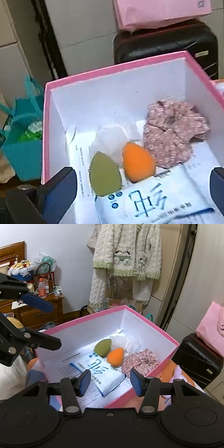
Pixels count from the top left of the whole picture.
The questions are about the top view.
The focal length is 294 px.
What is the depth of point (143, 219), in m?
0.301
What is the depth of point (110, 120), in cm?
44.0
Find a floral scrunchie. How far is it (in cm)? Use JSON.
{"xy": [172, 133], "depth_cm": 38.6}
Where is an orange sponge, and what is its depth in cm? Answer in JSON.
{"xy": [137, 163], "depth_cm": 35.1}
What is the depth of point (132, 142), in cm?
38.4
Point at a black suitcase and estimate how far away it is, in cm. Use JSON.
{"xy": [164, 45], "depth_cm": 93.3}
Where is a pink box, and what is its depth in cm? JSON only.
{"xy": [121, 68], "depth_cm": 39.6}
